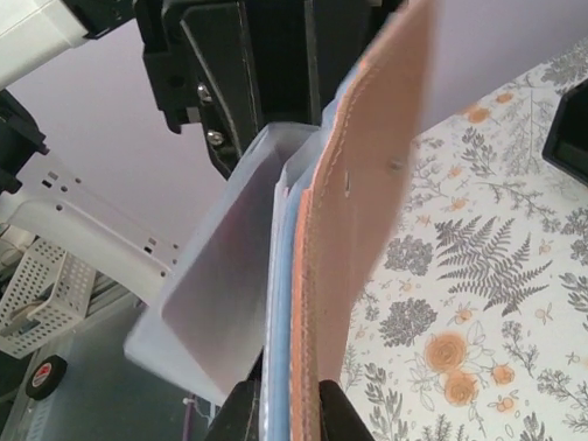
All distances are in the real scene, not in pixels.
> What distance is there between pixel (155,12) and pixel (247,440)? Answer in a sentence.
In the real scene, pixel (155,12) and pixel (247,440) are separated by 160 mm, point to point.
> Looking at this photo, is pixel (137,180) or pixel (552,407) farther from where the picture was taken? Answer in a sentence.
Of the two, pixel (137,180) and pixel (552,407), the farther is pixel (137,180).
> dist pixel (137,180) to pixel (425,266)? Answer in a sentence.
The estimated distance from pixel (425,266) to pixel (137,180) is 470 mm.
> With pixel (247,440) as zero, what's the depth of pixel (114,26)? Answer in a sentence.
Subtracting the depth of pixel (247,440) from that of pixel (114,26) gives 200 mm.
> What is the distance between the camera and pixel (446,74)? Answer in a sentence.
In camera coordinates, pixel (446,74) has a depth of 722 mm.
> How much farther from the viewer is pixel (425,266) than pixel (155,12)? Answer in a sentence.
How much farther pixel (425,266) is than pixel (155,12) from the camera: 378 mm.
